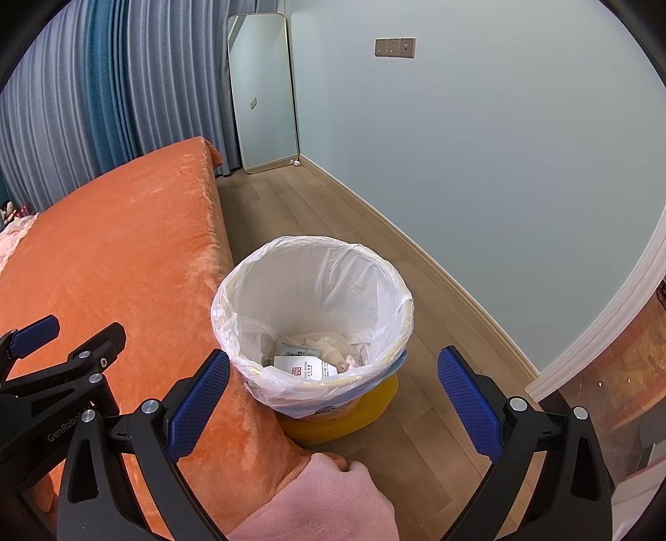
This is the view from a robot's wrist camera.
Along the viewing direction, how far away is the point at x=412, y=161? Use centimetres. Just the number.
96.3

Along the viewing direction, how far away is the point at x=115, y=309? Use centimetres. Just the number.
33.4

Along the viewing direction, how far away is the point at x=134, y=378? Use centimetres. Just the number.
25.0

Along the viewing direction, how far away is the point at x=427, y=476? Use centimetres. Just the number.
53.6

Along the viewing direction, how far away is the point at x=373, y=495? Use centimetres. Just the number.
19.0

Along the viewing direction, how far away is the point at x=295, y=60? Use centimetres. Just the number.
146.8

